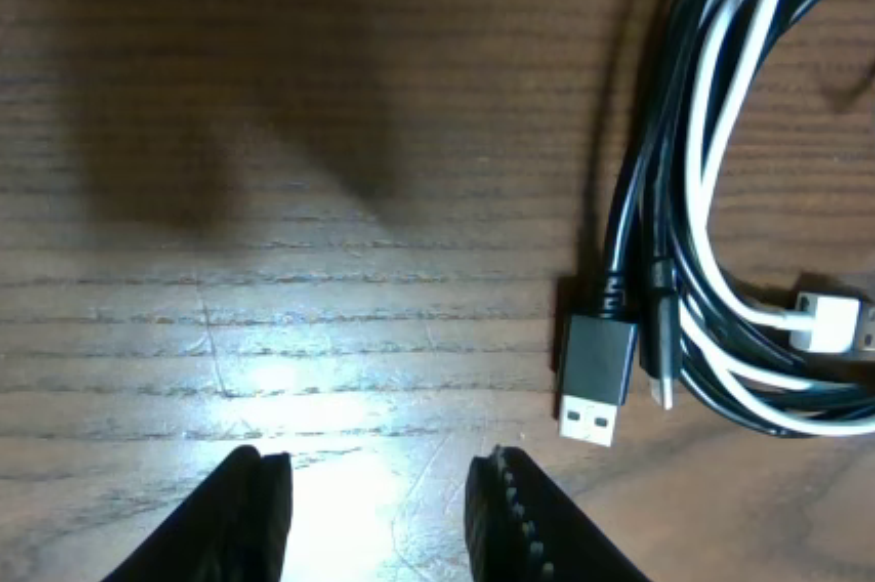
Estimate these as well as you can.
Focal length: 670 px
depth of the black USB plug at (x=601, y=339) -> It's roughly 14.2 centimeters from the lens.
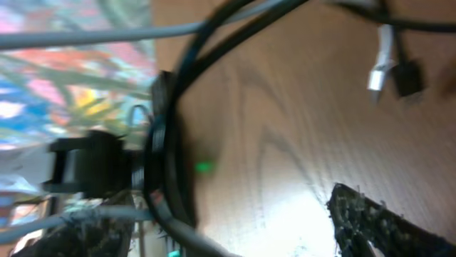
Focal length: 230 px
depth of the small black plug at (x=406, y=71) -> It's roughly 17.3 centimeters from the lens.
